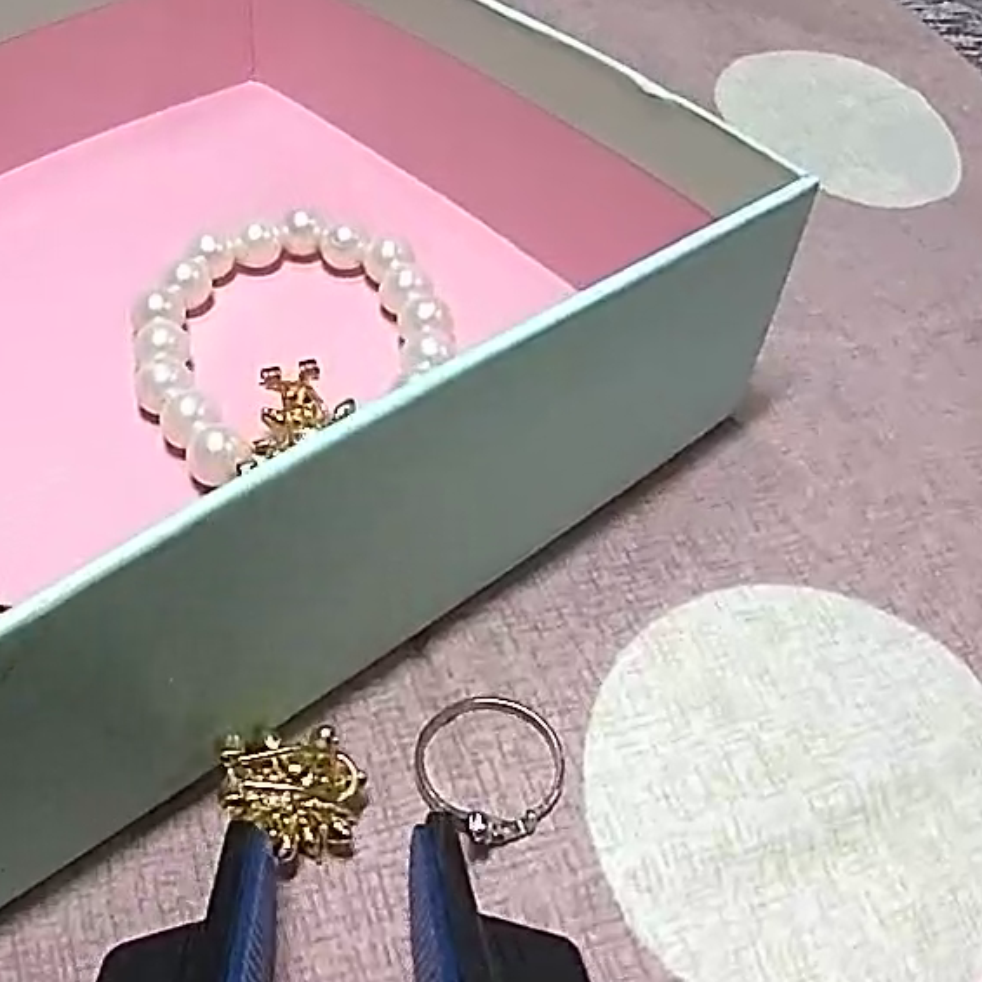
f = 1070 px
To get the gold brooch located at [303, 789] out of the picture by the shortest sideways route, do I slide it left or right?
left

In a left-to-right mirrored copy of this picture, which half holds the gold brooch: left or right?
right

